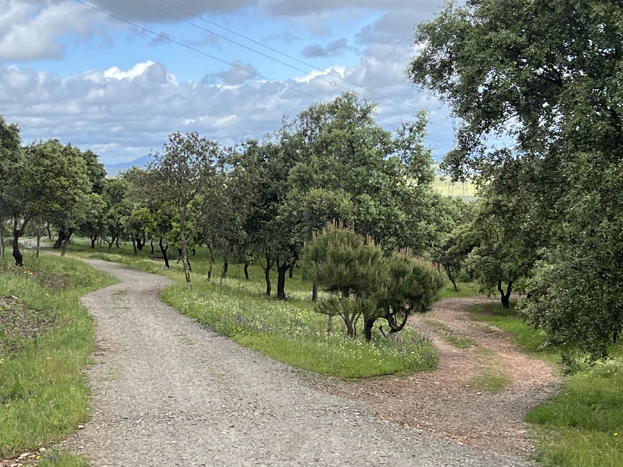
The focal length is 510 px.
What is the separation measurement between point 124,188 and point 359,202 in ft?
162

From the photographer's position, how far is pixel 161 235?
47313mm

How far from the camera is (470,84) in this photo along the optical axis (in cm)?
1143

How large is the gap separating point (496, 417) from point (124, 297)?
62.2 ft

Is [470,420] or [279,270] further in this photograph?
[279,270]

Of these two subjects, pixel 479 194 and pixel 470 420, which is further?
pixel 479 194

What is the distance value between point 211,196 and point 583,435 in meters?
22.0

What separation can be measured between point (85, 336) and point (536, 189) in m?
12.6

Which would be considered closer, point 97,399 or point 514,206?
point 97,399

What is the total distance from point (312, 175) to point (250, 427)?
19.3 metres

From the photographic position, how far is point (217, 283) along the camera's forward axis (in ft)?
106

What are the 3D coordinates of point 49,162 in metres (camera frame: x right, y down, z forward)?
(-14.78, -3.98, 27.99)

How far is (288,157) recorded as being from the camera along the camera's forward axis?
30014 millimetres

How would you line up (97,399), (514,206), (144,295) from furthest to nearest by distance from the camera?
(144,295) → (514,206) → (97,399)

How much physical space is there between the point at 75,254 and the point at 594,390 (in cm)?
5601

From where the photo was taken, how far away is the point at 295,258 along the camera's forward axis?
30.7 metres

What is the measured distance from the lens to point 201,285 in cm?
2869

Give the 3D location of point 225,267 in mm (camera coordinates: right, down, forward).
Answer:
(-5898, 2332, 34569)

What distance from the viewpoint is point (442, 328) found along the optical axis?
26.3m

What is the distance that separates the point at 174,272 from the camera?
4018cm

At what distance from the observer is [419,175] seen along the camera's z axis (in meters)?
25.8

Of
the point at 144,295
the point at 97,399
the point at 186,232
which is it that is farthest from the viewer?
the point at 186,232

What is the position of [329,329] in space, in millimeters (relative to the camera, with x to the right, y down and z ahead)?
(576, 3201, 16985)
